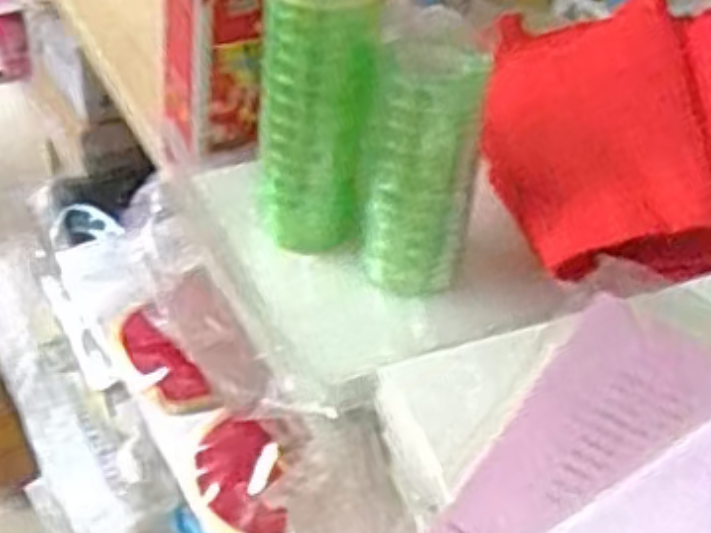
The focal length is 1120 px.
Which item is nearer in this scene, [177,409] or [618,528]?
[618,528]

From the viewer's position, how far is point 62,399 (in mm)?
1089

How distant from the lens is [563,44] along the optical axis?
0.662 m

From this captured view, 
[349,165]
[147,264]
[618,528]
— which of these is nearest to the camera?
[618,528]

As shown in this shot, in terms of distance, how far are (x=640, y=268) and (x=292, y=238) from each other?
18.4 centimetres

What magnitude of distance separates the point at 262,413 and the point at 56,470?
558 mm

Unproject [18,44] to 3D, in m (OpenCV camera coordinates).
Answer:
(-0.348, -0.229, 1.175)

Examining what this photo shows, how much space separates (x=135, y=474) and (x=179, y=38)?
50.7 cm

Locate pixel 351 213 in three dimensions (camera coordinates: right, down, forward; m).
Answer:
(-0.002, -0.028, 0.583)

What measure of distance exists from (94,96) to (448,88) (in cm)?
60.5

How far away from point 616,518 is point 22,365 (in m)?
0.913

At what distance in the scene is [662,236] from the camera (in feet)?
1.742

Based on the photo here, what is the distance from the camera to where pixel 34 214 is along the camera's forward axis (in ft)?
3.396

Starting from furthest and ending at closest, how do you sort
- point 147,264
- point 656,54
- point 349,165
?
1. point 147,264
2. point 656,54
3. point 349,165

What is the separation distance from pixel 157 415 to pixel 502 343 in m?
0.391

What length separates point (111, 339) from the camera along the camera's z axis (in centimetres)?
87.8

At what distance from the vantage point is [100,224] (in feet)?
3.285

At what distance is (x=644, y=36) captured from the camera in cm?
65.2

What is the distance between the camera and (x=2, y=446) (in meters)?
1.555

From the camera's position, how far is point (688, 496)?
0.281 m

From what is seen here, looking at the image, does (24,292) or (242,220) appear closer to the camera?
(242,220)

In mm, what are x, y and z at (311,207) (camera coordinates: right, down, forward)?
(-22, -31, 579)

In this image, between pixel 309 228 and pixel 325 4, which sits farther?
pixel 309 228
